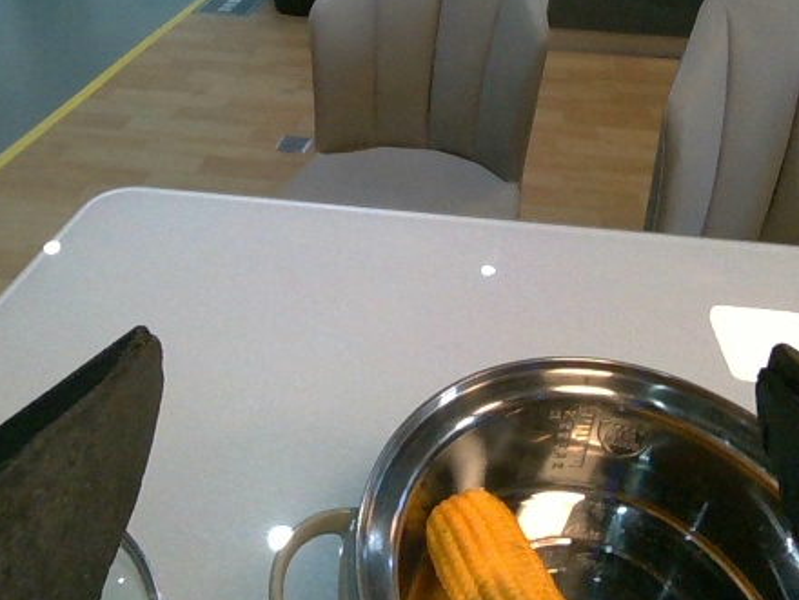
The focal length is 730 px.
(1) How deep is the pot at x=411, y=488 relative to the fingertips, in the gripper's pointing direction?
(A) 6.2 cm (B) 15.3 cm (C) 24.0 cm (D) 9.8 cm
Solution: B
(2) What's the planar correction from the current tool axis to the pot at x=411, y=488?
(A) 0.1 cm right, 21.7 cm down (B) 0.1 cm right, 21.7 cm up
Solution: A
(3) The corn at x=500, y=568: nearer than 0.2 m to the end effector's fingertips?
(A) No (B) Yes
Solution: A
